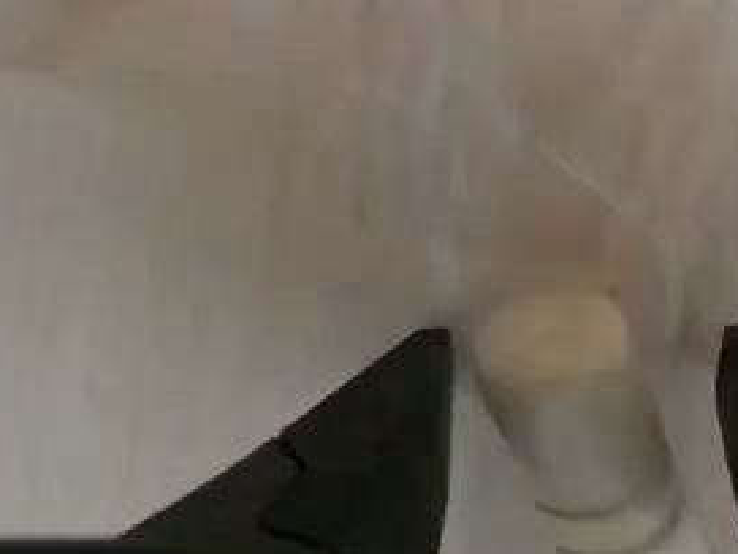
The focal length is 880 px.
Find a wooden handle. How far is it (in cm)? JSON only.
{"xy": [560, 384], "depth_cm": 12.0}
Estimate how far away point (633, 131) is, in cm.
10.9
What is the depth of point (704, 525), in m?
0.129
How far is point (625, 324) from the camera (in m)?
0.117
